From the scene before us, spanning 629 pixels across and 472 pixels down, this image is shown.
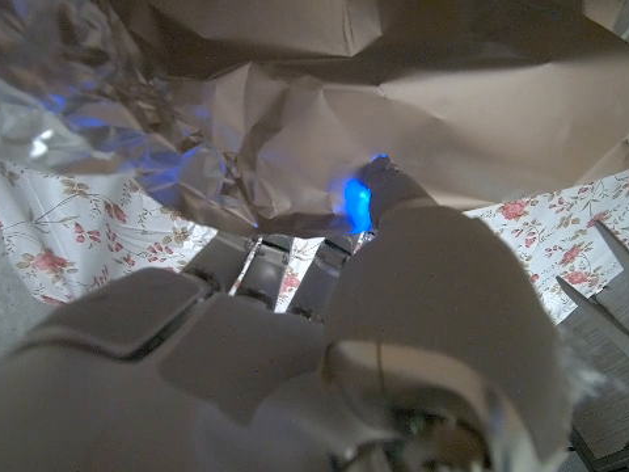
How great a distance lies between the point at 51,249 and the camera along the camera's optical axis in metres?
0.698

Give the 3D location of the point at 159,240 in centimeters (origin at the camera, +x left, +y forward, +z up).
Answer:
(35.0, 67.6, -1.1)

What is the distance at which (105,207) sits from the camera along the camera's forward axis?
0.647 m

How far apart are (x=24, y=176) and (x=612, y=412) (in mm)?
2573

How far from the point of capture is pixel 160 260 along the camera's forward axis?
0.711 metres

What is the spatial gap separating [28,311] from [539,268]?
1655 millimetres

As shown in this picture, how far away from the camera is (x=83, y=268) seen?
747mm

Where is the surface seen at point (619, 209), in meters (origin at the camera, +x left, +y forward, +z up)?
(-0.840, 0.768, 0.067)

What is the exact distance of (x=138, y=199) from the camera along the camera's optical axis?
0.620 m

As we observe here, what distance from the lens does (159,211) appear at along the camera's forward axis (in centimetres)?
63.6

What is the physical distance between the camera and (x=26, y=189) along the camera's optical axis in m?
0.597

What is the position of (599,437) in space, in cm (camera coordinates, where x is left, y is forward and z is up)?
(-160.8, 153.7, -105.0)

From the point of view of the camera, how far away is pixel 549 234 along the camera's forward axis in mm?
803

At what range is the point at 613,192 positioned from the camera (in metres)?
0.736

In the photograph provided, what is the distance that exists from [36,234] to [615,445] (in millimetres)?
2604
